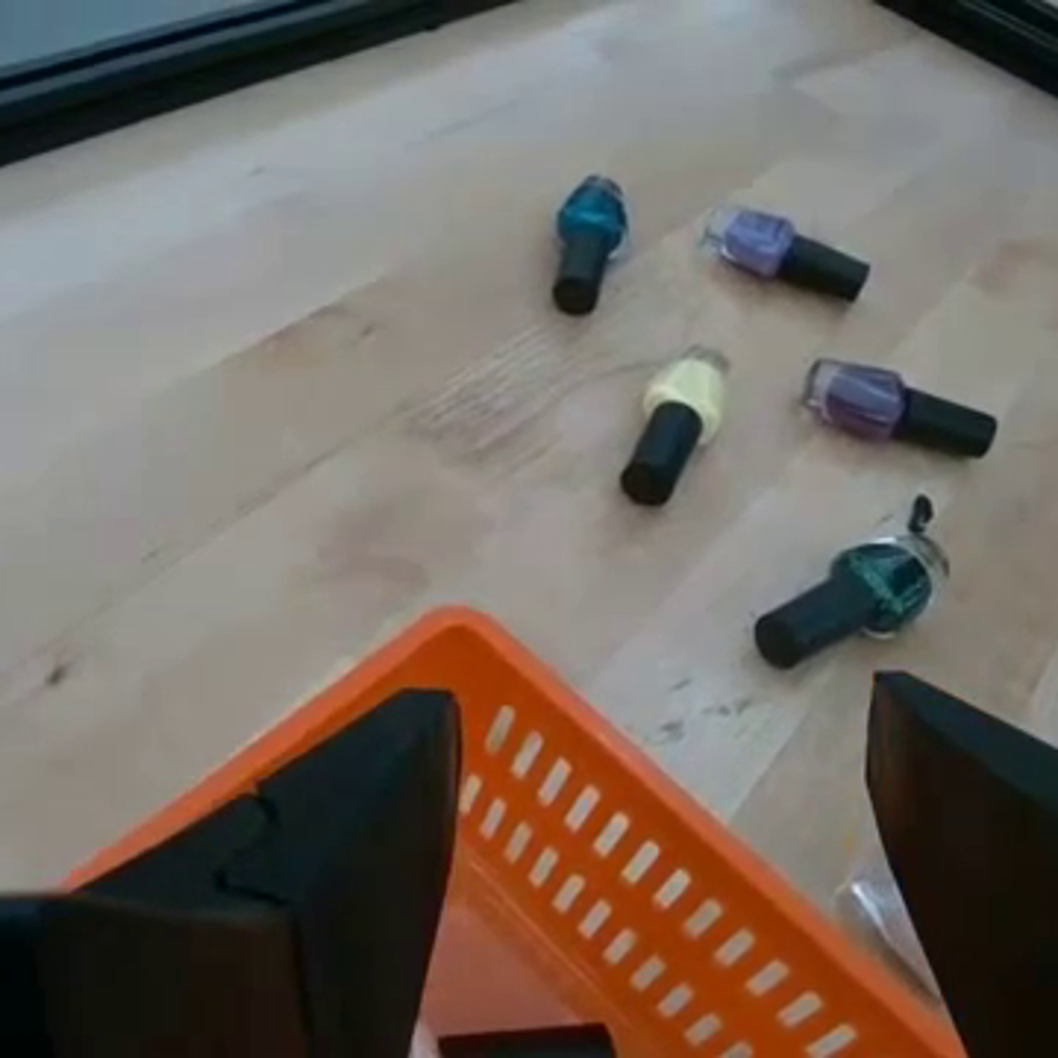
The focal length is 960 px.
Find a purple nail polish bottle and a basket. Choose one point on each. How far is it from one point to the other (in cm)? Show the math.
Purple nail polish bottle: at (862, 398), depth ≈ 30.7 cm
Basket: at (665, 938), depth ≈ 17.4 cm
Gap in the image plane ≈ 14.1 cm
Depth gap = 30.7 − 17.4 = 13.3 cm
Straight-line distance = √(gap in the image plane² + depth gap²) = √(14.1² + 13.3²) = 19.4 cm
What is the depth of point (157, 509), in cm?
24.1
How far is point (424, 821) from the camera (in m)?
0.09
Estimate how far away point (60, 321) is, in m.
0.27
